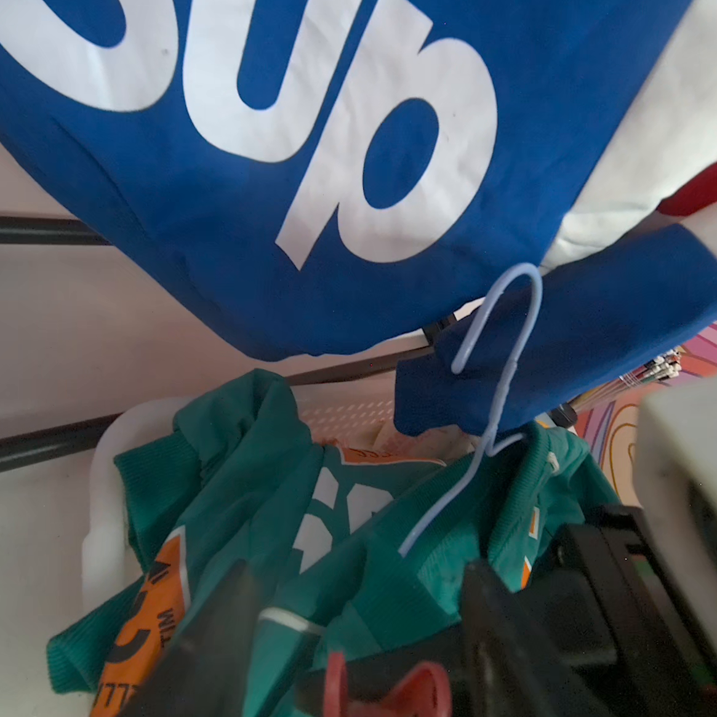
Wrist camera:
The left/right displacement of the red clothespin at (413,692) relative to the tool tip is 0.014 m to the right.
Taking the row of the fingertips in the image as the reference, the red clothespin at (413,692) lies below it.
